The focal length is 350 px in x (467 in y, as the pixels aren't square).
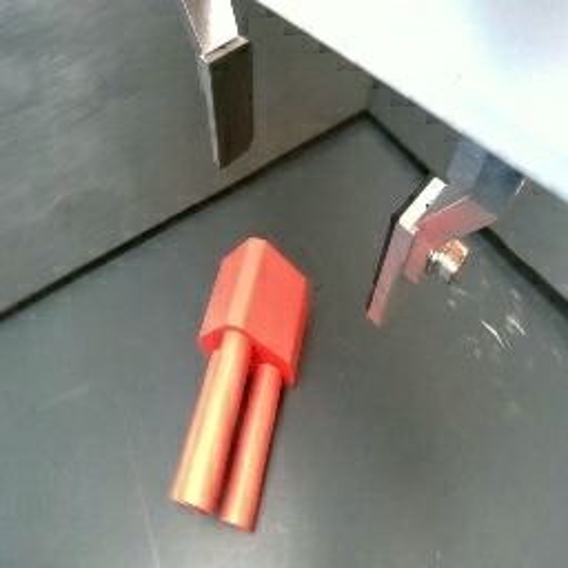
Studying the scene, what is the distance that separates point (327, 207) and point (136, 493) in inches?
7.52

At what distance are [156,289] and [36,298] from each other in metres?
0.089

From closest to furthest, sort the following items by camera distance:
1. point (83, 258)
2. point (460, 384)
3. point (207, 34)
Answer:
point (207, 34) < point (460, 384) < point (83, 258)

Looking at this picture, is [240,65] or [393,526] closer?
[240,65]

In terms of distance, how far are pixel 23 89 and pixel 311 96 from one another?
207mm

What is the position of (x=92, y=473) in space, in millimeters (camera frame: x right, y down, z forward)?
(-101, 77, 188)

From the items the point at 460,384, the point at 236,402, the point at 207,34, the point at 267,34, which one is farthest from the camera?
the point at 267,34

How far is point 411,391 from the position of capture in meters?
0.195

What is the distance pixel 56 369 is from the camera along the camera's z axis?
22.0 centimetres

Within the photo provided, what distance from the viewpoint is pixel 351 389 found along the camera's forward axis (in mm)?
199

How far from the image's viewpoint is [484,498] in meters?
0.168

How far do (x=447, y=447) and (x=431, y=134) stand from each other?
0.179 meters

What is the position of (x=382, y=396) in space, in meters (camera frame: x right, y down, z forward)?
(0.059, 0.046, 0.196)

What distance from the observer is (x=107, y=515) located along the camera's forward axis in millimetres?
177

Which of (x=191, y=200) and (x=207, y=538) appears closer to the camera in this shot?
(x=207, y=538)

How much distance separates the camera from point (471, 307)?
0.218m

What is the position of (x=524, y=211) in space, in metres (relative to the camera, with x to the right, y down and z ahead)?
(0.159, -0.036, 0.222)

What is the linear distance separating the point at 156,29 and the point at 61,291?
15.7 cm

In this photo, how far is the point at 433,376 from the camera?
0.199 m

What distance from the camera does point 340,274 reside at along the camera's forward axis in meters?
0.238

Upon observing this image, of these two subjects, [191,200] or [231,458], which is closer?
[231,458]

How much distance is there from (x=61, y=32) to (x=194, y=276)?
0.491 feet

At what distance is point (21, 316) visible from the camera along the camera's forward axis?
24.1 centimetres
